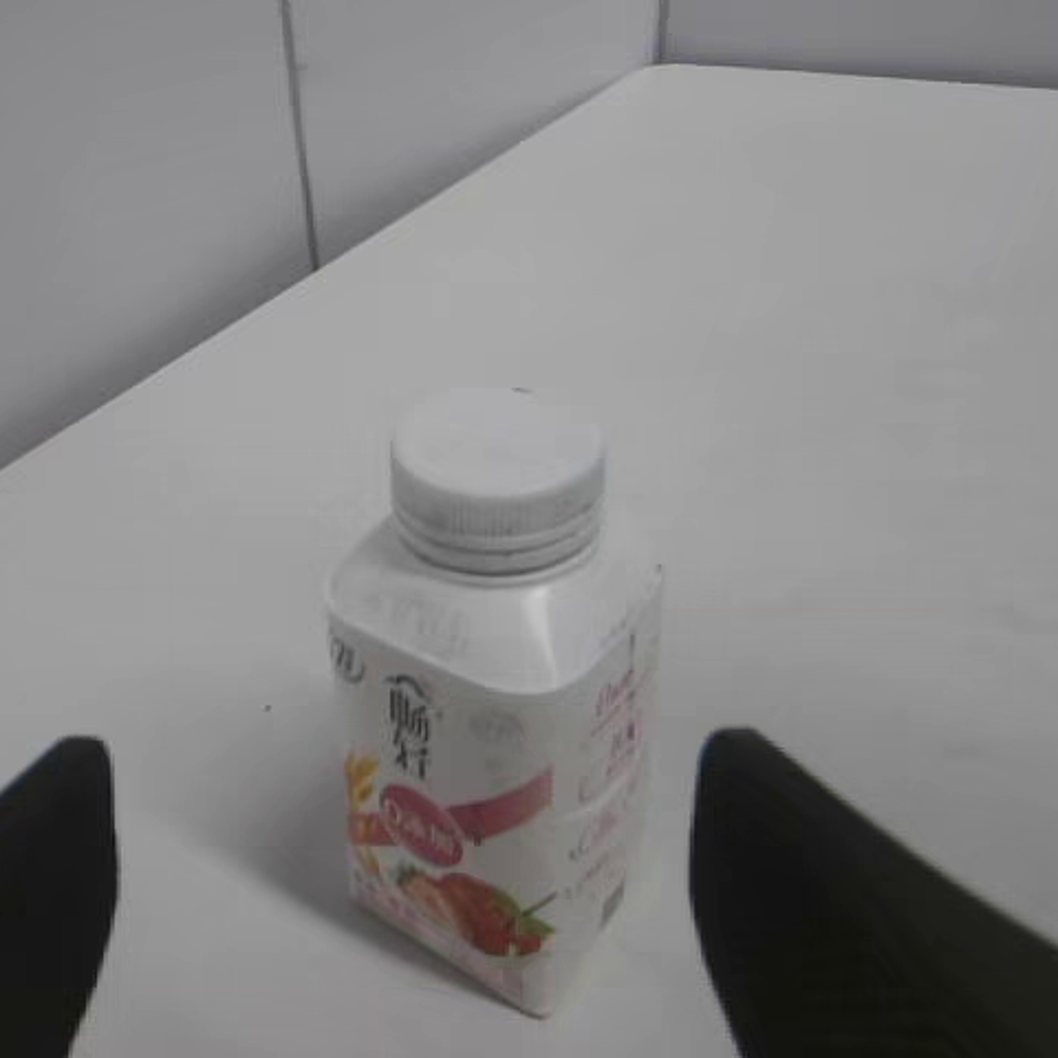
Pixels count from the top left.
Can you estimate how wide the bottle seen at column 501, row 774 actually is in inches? Looks like 2.4 inches.
